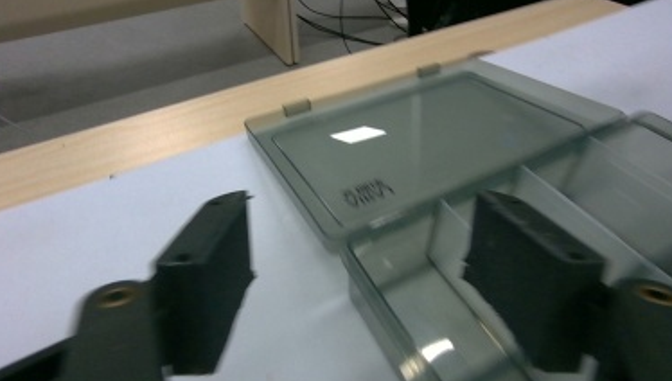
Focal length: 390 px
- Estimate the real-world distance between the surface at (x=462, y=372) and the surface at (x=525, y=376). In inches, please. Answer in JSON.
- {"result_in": 1.0}
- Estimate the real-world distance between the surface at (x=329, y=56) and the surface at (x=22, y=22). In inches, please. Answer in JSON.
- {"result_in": 42.9}
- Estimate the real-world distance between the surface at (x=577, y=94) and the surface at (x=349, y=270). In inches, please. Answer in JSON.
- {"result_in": 10.7}
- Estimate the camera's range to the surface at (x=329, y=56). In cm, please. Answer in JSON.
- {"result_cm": 173.6}
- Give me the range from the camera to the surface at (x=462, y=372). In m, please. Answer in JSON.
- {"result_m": 0.160}
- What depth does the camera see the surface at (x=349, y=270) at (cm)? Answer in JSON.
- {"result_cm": 15.3}
